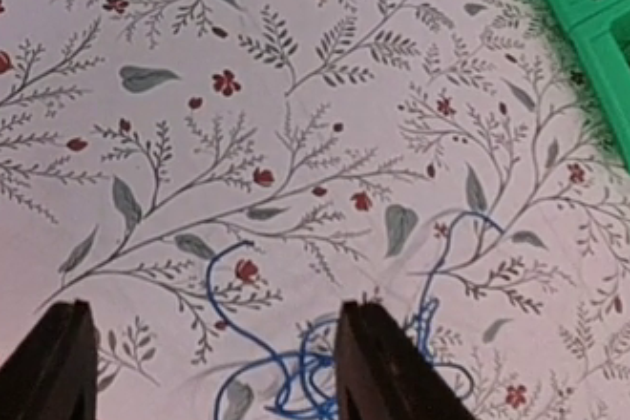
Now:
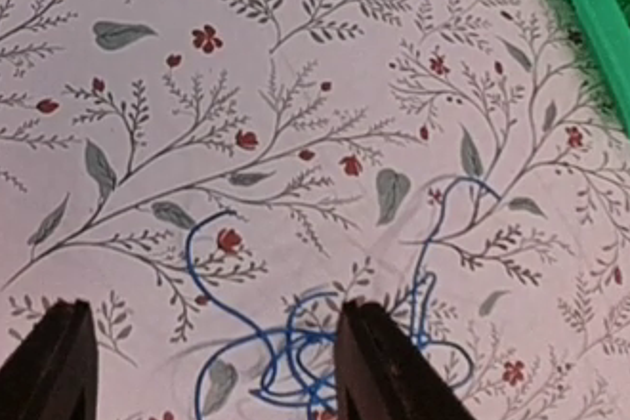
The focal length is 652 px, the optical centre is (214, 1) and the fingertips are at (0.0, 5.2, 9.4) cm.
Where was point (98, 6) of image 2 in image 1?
[124, 51]
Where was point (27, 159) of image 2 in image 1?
[58, 193]
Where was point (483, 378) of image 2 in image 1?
[487, 401]
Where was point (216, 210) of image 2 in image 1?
[235, 241]
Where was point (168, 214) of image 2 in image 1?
[190, 246]
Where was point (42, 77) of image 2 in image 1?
[72, 117]
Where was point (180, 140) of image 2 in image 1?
[201, 177]
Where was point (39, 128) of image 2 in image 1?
[69, 165]
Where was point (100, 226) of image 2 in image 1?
[126, 256]
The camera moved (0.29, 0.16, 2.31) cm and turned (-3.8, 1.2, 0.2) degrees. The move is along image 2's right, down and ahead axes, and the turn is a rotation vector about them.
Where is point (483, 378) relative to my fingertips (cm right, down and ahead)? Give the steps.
Match in image 1: (487, 401)
Lens distortion: too large to triangulate
Depth ≈ 25.7 cm
Right of the camera ≈ 12.9 cm
Down from the camera ≈ 18.0 cm
From the fingertips = (right, down, depth) - fingertips = (12.9, 18.0, 25.7) - (0.0, 5.2, 9.4) = (12.9, 12.8, 16.3) cm
Between the fingers? no
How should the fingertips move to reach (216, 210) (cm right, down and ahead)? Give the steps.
Match in image 1: (235, 241)
Lens distortion: too large to triangulate
Depth ≈ 28.5 cm
Right of the camera ≈ 0.1 cm
Down from the camera ≈ 9.5 cm
From the fingertips = (right, down, depth) - fingertips = (0.1, 9.5, 28.5) - (0.0, 5.2, 9.4) = (0.1, 4.3, 19.1) cm
Between the fingers? no
